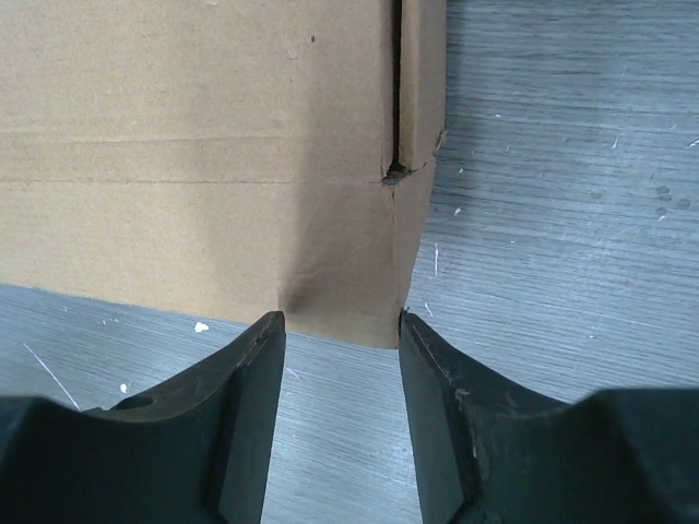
Query: Please identify which of the spot at x=97, y=316 and the spot at x=635, y=49 is nearest the camera.
[A] the spot at x=635, y=49
[B] the spot at x=97, y=316
Result: A
Query: Please identify which of the spot at x=433, y=501 and the spot at x=588, y=214 is nearest the camera.
[A] the spot at x=433, y=501
[B] the spot at x=588, y=214
Result: A
Query: Please identify which of the spot at x=58, y=43 and the spot at x=98, y=229 is nearest the camera.
[A] the spot at x=58, y=43
[B] the spot at x=98, y=229
Result: A
Query: Camera distance of the spot at x=604, y=95?
[A] 436 mm
[B] 307 mm
[C] 153 mm
[D] 216 mm
Result: C
